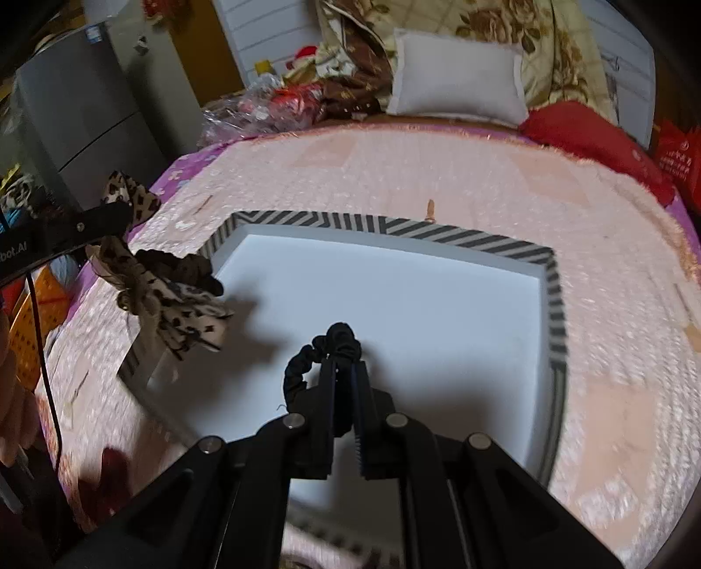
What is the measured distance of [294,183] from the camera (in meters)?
0.37

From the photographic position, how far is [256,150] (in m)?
0.53

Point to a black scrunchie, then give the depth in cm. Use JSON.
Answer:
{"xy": [324, 350], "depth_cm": 14.1}

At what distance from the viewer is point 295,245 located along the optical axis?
271 millimetres

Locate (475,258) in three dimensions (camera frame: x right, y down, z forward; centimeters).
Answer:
(11.5, -3.4, 20.2)

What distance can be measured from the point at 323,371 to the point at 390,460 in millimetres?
54

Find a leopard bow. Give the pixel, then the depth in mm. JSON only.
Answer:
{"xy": [175, 298], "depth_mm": 136}

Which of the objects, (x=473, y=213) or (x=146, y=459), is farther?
(x=473, y=213)

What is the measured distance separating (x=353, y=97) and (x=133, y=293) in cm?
75.6

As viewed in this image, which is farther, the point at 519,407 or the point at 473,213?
the point at 473,213

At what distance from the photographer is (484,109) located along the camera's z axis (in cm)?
49.2

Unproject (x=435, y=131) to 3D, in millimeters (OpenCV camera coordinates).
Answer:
(181, -312, 403)

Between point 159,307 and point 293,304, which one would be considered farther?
point 293,304

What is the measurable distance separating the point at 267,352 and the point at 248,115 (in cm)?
89.2

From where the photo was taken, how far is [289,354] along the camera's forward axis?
0.20 m

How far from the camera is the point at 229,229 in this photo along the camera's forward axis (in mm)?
285

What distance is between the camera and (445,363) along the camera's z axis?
6.56 inches

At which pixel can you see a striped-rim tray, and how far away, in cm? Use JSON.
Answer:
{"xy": [553, 289], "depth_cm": 14.8}

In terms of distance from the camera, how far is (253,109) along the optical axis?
716mm

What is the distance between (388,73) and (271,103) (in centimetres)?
38.4
